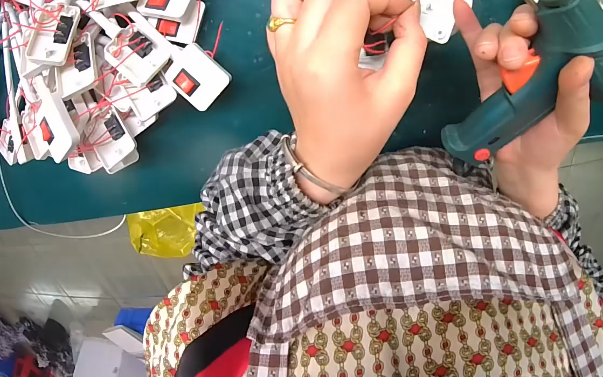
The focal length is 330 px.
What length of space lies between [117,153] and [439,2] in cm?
28.5

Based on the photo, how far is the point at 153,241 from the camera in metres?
0.964

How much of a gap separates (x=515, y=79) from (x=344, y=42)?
0.102 metres

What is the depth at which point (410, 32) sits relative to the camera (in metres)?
0.168

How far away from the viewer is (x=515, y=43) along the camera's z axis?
0.138 m

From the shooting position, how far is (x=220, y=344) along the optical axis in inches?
8.18

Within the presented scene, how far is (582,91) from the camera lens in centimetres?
12.2

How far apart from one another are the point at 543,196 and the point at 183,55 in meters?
0.316

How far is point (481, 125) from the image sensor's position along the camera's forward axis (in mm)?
192

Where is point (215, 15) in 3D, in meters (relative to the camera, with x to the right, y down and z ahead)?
(-0.078, -0.144, 0.247)

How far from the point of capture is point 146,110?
0.800ft

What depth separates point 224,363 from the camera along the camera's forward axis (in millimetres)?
195

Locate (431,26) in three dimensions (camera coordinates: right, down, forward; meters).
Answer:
(0.084, -0.109, 0.189)

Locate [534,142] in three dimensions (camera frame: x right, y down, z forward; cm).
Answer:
(15.5, -3.0, 17.9)

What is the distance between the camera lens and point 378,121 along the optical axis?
182 millimetres

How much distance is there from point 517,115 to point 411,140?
5.51 inches
